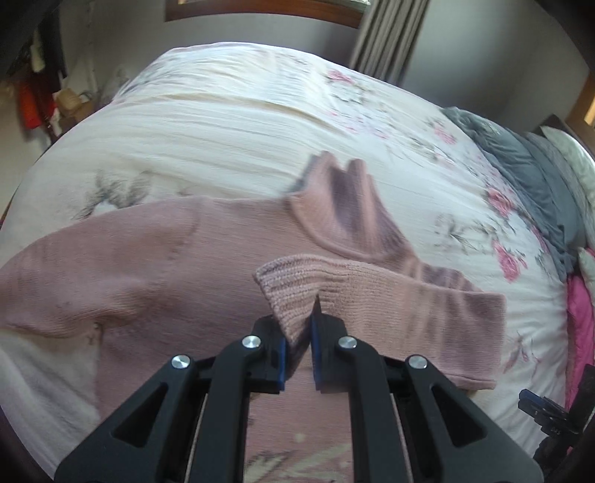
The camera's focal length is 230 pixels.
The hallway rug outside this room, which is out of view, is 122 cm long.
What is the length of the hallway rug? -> 122 cm
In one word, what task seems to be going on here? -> Folding
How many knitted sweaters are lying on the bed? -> There is one knitted sweater on the bed.
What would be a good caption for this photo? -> A gripper holds the sleeve of a pink sweater laid out on a floral bedspread.
Give the depth of the point at <271, 192> relative to the camera. -> 278 millimeters.
